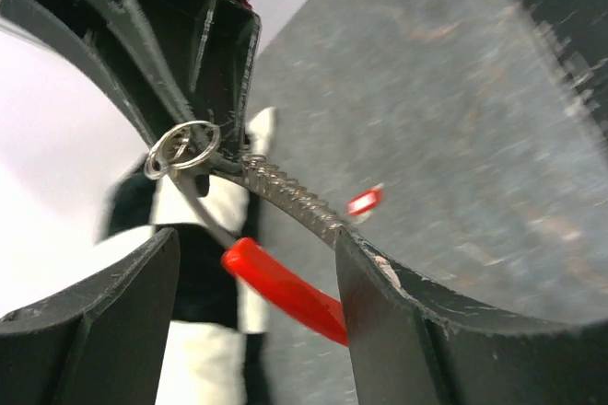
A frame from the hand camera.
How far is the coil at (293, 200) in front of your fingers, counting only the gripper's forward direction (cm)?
approx. 3.3 cm

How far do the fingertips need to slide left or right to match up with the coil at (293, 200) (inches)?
0.7 in to the right

